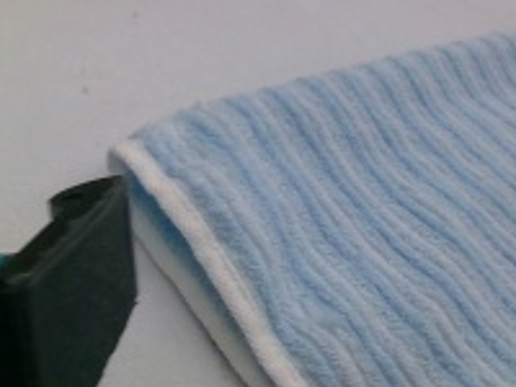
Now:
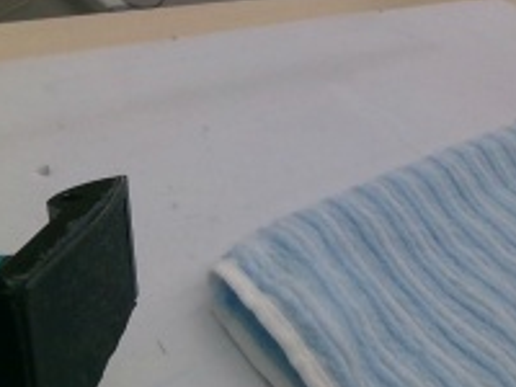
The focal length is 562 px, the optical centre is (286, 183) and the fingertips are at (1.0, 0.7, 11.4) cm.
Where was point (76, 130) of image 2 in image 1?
out of view
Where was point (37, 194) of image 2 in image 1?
out of view
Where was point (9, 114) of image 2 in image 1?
out of view
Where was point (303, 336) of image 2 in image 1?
[213, 227]
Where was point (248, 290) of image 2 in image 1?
[152, 174]
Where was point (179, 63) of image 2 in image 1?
out of view
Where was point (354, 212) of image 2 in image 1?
[294, 104]
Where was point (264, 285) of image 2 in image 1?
[173, 168]
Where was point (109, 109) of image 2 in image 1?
out of view
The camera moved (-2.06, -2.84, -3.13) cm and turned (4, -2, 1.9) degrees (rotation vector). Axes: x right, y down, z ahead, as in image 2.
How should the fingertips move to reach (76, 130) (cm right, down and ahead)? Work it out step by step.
Same point in image 1: out of view, so can't triangulate
Depth by eye: about 27.1 cm
Right of the camera = (x - centre x) * depth / focal length = (76 - 286) * 27.1 / 562 = -10.1 cm
Down from the camera = (y - centre y) * depth / focal length = (130 - 183) * 27.1 / 562 = -2.6 cm
Offset = (right, down, depth) - fingertips = (-10.1, -2.6, 27.1) - (1.0, 0.7, 11.4) = (-11.1, -3.3, 15.7) cm
Is that point where the fingertips would close? no
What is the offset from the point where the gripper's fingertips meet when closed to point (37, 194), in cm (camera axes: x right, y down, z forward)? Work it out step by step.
Same point in image 1: out of view, so can't triangulate
Depth by eye: about 23.4 cm
Right of the camera = (x - centre x) * depth / focal length = (37 - 286) * 23.4 / 562 = -10.4 cm
Down from the camera = (y - centre y) * depth / focal length = (194 - 183) * 23.4 / 562 = 0.5 cm
Offset = (right, down, depth) - fingertips = (-10.4, 0.5, 23.4) - (1.0, 0.7, 11.4) = (-11.4, -0.2, 12.0) cm
Is that point where the fingertips would close? no
